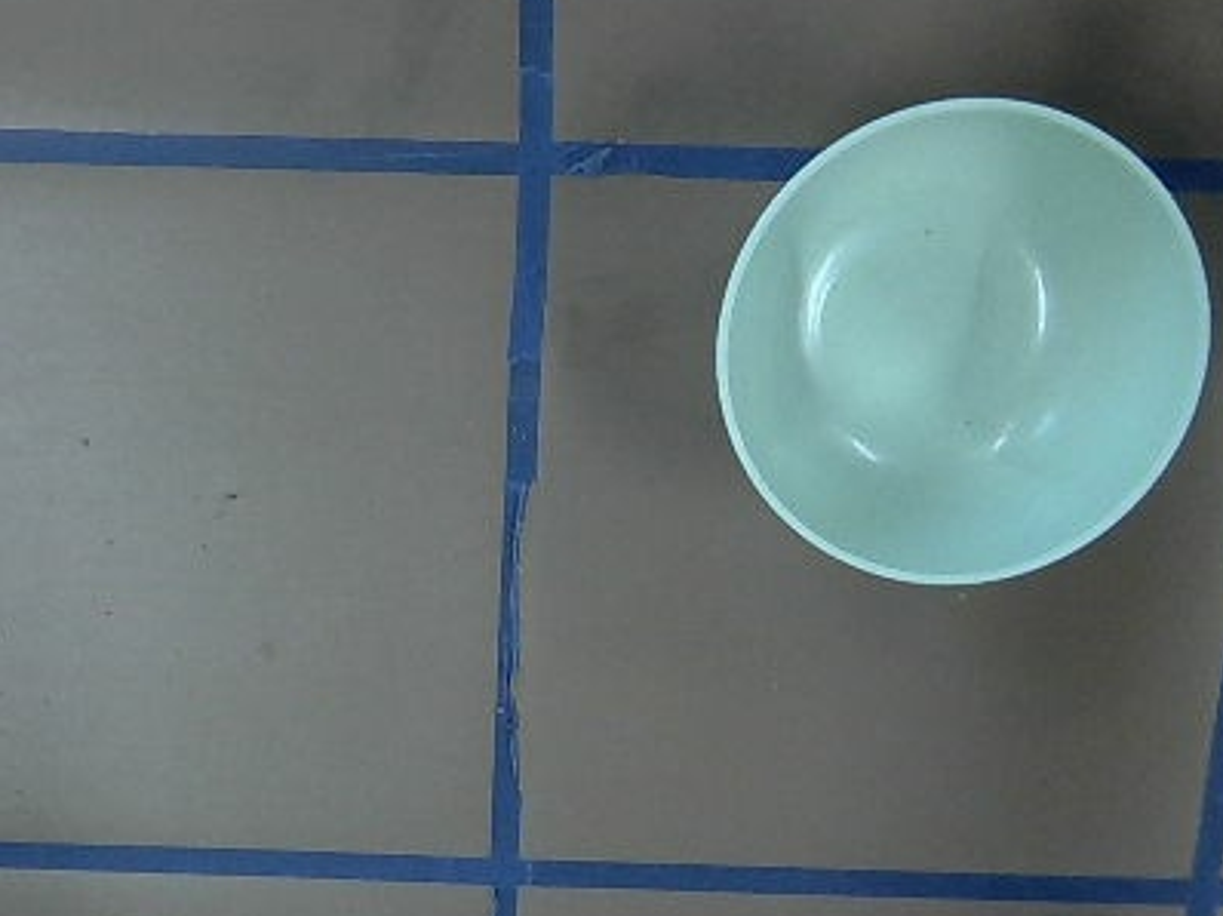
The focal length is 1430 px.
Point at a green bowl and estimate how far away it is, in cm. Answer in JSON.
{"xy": [963, 336], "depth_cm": 44.0}
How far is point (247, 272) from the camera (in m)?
0.445
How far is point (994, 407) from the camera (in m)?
0.441
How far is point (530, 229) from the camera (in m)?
0.441
